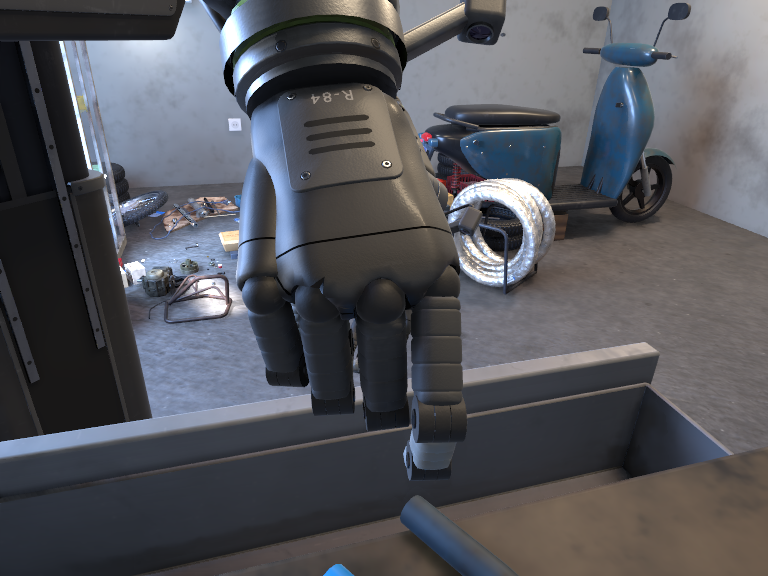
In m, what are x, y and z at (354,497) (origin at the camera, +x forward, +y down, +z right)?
(0.372, 0.149, -0.021)

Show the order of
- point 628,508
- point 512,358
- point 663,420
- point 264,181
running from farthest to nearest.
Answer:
point 512,358
point 663,420
point 628,508
point 264,181

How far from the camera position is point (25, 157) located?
1.903ft

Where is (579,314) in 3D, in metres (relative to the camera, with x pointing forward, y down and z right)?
(2.202, 0.111, 0.820)

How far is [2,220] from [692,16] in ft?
13.57

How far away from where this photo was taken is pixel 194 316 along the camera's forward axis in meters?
2.11

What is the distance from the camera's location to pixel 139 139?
361.6cm

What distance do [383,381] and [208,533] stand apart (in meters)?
0.26

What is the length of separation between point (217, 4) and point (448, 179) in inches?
140.04

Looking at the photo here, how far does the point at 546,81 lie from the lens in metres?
4.26

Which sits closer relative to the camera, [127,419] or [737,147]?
[127,419]

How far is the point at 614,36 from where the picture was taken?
4.13 metres

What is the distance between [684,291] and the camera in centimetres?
242.4

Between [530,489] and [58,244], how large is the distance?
590mm

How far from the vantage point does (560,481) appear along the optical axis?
0.43 m

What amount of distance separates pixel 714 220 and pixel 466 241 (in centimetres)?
188.0

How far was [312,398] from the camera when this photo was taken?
0.540ft

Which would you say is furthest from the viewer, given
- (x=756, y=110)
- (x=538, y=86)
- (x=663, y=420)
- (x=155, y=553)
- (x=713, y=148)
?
(x=538, y=86)

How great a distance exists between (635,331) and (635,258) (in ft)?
2.71

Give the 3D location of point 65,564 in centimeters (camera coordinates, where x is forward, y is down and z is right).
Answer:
(32.7, 17.2, -19.9)

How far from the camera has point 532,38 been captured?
4.07 m

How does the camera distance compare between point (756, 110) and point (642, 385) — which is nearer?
point (642, 385)

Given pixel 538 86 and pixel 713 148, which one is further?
pixel 538 86
